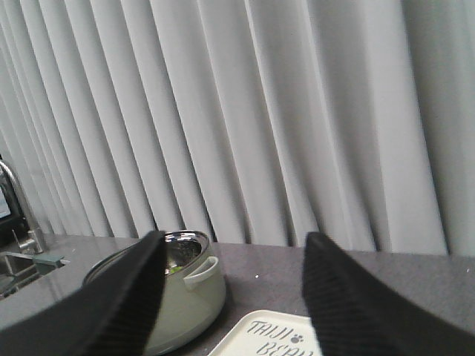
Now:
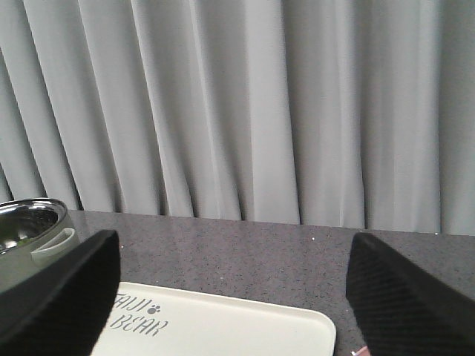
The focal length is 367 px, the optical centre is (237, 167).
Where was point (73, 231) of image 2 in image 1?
[216, 259]
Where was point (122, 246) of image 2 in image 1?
[256, 276]
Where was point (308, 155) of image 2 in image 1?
[451, 176]
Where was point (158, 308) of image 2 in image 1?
[301, 337]
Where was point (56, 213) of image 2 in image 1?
[199, 244]
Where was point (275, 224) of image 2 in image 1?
[417, 255]
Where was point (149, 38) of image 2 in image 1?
[272, 78]
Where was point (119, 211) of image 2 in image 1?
[250, 242]
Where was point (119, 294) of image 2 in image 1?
[261, 321]
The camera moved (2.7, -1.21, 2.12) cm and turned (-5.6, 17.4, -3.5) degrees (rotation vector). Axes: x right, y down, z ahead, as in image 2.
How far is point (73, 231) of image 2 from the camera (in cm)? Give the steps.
Same point in image 1: (216, 259)
Lens distortion: small
Corrected for the turn = (216, 259) rotated by (5.6, -17.4, 3.5) degrees = (95, 221)
Disparity in x = 95 - 73 = 22 px
Pixels from centre = 95 - 237 = -142 px
Depth = (focal length * move right - pixels from centre * move ahead) / disparity = (367 * 2.7 - (-142) * 2.12) / 22 = (990.9 - (-301.04)) / 22 = 1291.94 / 22 = 58.7 cm
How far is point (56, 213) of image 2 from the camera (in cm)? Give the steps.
Same point in image 1: (199, 244)
Lens distortion: small
Corrected for the turn = (199, 244) rotated by (5.6, -17.4, 3.5) degrees = (76, 206)
Disparity in x = 76 - 56 = 20 px
Pixels from centre = 76 - 237 = -161 px
Depth = (focal length * move right - pixels from centre * move ahead) / disparity = (367 * 2.7 - (-161) * 2.12) / 20 = (990.9 - (-341.32)) / 20 = 1332.22 / 20 = 66.6 cm
